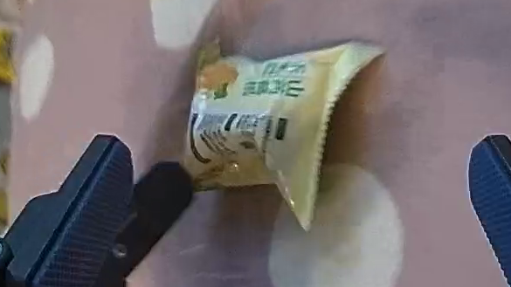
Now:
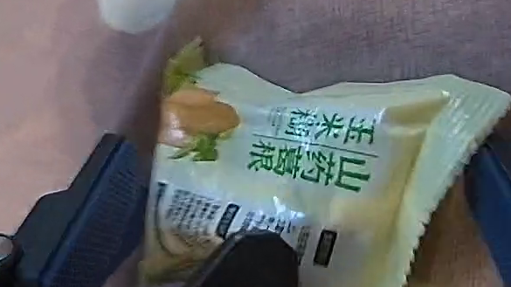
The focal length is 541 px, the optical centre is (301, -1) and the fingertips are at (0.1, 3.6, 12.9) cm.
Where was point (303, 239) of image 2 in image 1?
[268, 123]
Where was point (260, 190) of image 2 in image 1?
[248, 103]
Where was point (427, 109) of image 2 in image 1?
[333, 55]
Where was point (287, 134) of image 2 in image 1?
[263, 74]
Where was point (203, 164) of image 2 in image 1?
[219, 99]
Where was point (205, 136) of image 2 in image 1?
[221, 86]
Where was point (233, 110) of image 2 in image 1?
[236, 70]
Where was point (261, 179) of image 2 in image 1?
[249, 98]
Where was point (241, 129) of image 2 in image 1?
[240, 77]
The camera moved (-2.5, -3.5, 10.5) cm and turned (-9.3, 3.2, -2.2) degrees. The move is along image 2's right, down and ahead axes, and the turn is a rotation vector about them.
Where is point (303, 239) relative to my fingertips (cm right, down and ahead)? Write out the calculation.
Same point in image 1: (268, 123)
Lens distortion: noticeable, but triangulation still works here
Corrected for the turn = (268, 123) rotated by (9.3, -3.2, 2.2) degrees = (236, 32)
Shift in y = 32 - 239 = -207 px
Pixels from centre = 32 - (-1) = 33 px
Depth = (focal length * move down - pixels from centre * move ahead) / shift = (541 * (-3.5) - 33 * 10.5) / (-207) = (-1893.5 - 346.5) / (-207) = -2240 / (-207) = 10.8 cm
Right of the camera ≈ 0.0 cm
Down from the camera ≈ 5.2 cm
From the fingertips = (right, down, depth) - fingertips = (0.0, 5.2, 10.8) - (0.1, 3.6, 12.9) = (-0.1, 1.6, -2.1) cm
Would the fingertips close on that exact spot? yes
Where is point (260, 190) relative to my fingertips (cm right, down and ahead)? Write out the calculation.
Same point in image 1: (248, 103)
Lens distortion: small
Corrected for the turn = (248, 103) rotated by (9.3, -3.2, 2.2) degrees = (216, 12)
Shift in y = 12 - 190 = -178 px
Pixels from centre = 12 - (-1) = 13 px
Depth = (focal length * move down - pixels from centre * move ahead) / shift = (541 * (-3.5) - 13 * 10.5) / (-178) = (-1893.5 - 136.5) / (-178) = -2030 / (-178) = 11.4 cm
Right of the camera ≈ -0.9 cm
Down from the camera ≈ 4.2 cm
From the fingertips = (right, down, depth) - fingertips = (-0.9, 4.2, 11.4) - (0.1, 3.6, 12.9) = (-1.0, 0.6, -1.5) cm
Would the fingertips close on that exact spot? yes
